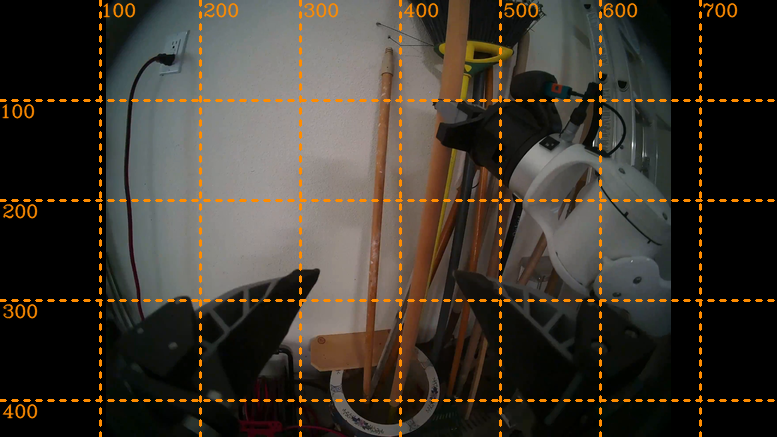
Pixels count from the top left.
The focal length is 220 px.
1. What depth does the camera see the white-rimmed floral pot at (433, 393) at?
24.9 inches
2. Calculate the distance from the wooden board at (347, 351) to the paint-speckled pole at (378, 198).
22.3 inches
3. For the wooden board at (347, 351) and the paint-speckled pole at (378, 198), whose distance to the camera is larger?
The wooden board
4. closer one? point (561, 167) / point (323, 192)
Point (561, 167)
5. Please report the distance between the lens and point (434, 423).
25.1 inches
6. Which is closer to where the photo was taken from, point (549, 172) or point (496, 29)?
Point (549, 172)
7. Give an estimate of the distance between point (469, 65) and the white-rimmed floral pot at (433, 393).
37.8 inches
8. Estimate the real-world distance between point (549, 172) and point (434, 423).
35.7 inches
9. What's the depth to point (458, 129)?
8.4 inches
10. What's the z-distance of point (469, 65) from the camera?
18.3 inches
